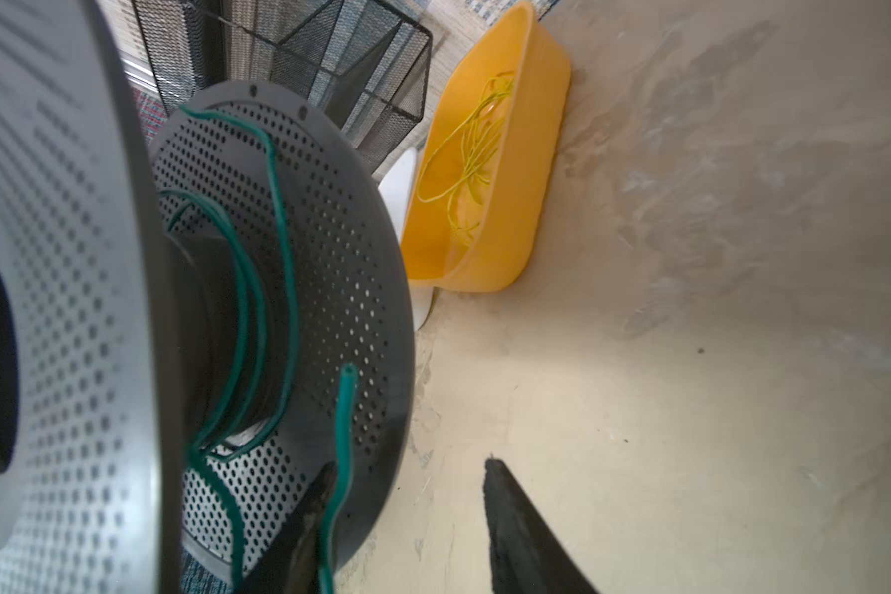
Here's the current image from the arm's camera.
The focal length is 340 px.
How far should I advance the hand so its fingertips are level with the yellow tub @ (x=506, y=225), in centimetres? Approx. 19.2 centimetres.
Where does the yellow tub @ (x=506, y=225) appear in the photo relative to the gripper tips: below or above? Above.
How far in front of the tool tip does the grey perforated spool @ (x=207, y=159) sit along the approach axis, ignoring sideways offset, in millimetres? Approx. 97 millimetres.
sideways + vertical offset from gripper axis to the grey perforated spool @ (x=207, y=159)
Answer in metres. 0.089 metres left, 0.069 metres up.
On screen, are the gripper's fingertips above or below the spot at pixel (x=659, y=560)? Above.
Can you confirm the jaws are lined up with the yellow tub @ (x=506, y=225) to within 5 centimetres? Nope.
